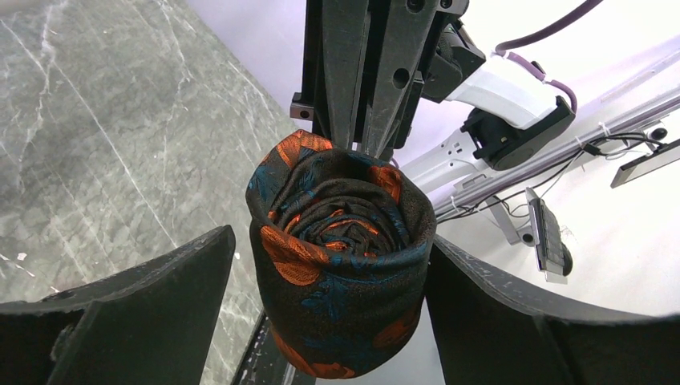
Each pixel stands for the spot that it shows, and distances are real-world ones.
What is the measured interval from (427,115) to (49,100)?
677 millimetres

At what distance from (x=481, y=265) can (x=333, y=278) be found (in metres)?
0.044

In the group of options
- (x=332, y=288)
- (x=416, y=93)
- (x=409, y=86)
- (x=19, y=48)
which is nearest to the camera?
(x=332, y=288)

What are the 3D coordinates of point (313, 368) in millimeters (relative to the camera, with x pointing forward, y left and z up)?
(125, 9, -63)

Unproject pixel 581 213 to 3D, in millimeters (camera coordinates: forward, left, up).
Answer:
(1103, -781, -61)

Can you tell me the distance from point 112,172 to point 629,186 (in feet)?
4.252

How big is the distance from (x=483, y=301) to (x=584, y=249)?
1.387 meters

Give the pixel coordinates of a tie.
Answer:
[341,265]

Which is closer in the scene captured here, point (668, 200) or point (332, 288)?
point (332, 288)

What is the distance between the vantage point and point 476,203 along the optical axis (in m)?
0.889

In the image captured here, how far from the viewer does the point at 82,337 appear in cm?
6.2

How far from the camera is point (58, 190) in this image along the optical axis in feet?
1.211

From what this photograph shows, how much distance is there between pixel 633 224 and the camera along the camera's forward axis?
3.617ft

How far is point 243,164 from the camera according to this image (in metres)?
0.624

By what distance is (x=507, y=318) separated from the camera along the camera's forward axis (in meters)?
0.071

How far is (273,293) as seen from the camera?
11.3cm

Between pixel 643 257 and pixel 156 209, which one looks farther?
pixel 643 257

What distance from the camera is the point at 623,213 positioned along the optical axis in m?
1.083
